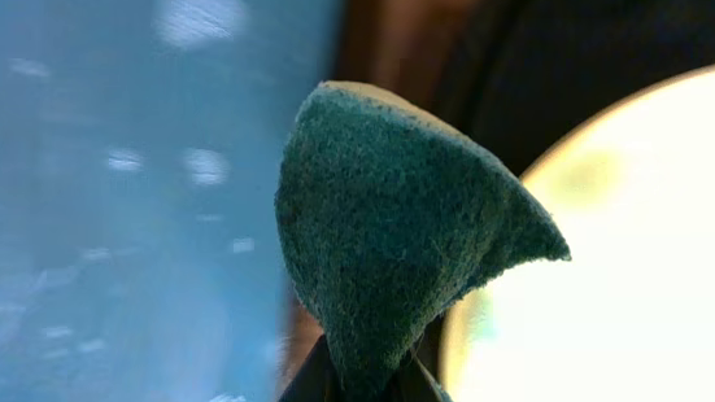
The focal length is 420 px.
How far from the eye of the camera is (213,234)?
164mm

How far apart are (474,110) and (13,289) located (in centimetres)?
20.2

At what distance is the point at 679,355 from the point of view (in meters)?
0.15

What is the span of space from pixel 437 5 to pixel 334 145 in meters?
0.09

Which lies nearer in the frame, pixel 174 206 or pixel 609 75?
pixel 609 75

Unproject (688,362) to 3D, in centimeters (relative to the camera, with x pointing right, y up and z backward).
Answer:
(11.7, -5.7, -14.5)

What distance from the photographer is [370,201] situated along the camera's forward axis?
2.98 inches

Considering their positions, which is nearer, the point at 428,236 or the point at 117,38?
the point at 428,236

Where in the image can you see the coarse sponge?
(384, 236)

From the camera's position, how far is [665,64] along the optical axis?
0.437 feet

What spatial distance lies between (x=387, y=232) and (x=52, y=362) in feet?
0.61

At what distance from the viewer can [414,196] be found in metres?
0.07

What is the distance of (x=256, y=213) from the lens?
0.16 meters

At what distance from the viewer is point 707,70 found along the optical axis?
13.2 centimetres

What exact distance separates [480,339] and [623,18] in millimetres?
117

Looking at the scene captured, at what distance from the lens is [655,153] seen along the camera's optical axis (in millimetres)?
137

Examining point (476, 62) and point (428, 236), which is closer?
point (428, 236)

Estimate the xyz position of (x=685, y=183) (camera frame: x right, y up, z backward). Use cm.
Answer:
(11.0, 0.6, -13.9)
